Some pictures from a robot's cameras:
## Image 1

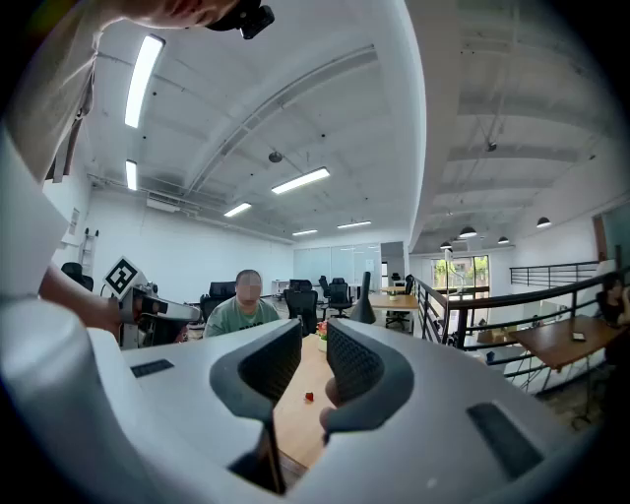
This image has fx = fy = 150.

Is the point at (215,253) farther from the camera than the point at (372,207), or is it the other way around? I'd go with the point at (372,207).
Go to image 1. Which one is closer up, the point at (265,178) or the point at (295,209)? It's the point at (265,178).
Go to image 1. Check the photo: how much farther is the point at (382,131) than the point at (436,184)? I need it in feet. 2.9 feet more distance.
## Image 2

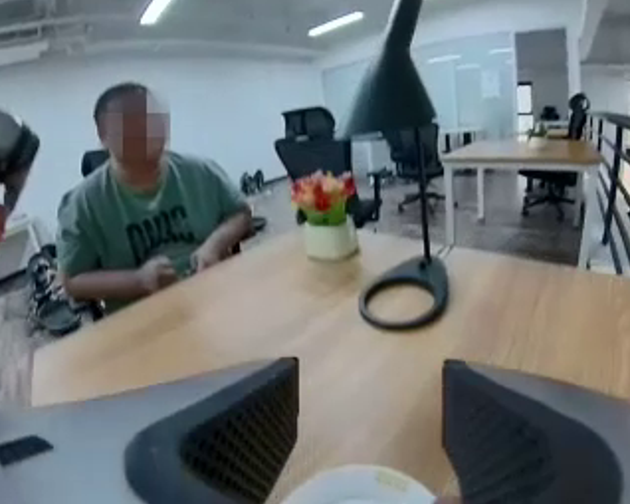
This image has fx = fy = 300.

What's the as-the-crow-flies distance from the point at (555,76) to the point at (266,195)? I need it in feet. Roughly 18.0 feet in a straight line.
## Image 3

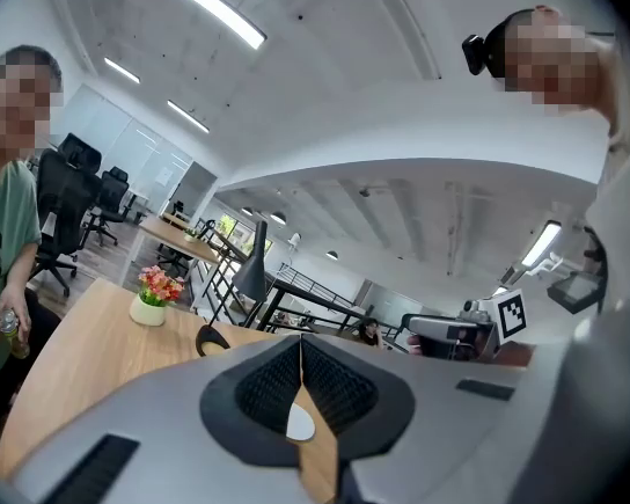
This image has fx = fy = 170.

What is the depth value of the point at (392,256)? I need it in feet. About 20.1 feet from the camera.
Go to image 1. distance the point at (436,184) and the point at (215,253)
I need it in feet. Around 19.2 feet, point to point.
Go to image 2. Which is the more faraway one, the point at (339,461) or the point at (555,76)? I'd go with the point at (555,76).
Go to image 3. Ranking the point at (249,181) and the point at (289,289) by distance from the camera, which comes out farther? Farther: the point at (249,181)
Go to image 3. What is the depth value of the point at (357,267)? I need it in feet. 22.0 feet or so.
